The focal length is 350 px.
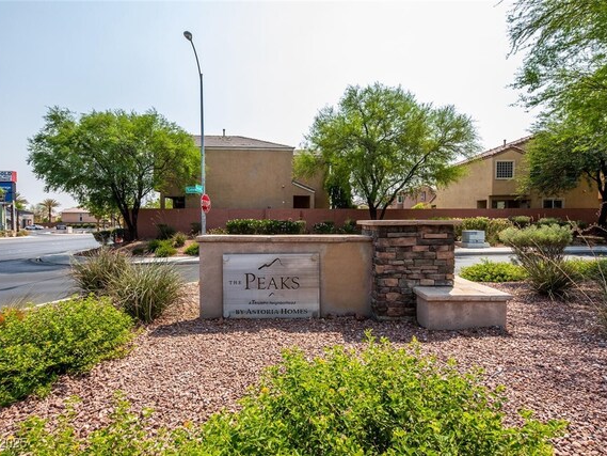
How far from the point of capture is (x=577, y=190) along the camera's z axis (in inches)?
1245

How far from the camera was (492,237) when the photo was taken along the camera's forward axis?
75.7ft

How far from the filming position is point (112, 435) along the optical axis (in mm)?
1978

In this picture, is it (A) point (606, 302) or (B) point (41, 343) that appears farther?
(A) point (606, 302)

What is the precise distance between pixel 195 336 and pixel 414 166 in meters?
23.2

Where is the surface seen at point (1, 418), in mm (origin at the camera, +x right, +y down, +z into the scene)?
(-2658, 1673, 3126)

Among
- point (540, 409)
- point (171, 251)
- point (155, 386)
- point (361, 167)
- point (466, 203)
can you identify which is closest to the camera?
point (540, 409)

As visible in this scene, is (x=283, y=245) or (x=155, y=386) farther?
(x=283, y=245)

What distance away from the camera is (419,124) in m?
23.9

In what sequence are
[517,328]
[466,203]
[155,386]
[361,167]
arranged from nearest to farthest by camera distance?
[155,386] < [517,328] < [361,167] < [466,203]

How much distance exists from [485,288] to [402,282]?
56.1 inches

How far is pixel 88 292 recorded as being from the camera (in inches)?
250

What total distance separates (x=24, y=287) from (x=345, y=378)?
1236 cm

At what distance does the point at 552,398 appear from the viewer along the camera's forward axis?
3.15m

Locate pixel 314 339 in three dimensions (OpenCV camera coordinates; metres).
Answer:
(0.15, 1.52, 4.81)

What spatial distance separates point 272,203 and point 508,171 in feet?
69.6

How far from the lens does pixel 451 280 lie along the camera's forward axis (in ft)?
18.4

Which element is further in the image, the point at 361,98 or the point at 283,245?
the point at 361,98

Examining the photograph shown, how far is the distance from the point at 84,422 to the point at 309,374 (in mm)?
2094

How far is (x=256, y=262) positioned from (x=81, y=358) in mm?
2763

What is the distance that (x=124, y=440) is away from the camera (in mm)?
2019

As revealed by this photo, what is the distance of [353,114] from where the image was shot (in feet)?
79.4

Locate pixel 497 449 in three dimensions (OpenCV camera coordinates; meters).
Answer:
(0.96, 1.09, 1.71)
